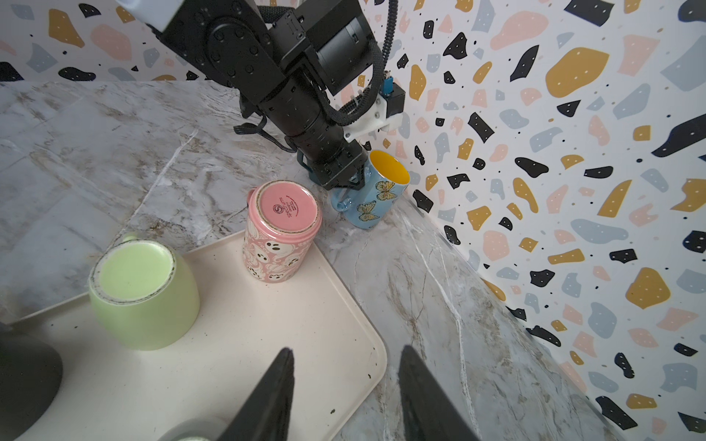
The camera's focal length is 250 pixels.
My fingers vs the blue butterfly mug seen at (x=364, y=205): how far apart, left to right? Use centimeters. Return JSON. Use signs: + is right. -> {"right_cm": 3.3}
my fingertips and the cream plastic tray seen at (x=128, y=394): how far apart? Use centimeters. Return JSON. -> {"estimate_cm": 28.1}
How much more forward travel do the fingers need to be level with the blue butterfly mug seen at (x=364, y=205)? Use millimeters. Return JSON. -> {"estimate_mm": 326}
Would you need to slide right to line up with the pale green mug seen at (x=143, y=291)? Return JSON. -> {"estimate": false}
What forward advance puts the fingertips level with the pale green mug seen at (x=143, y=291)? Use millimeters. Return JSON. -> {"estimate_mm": 99}
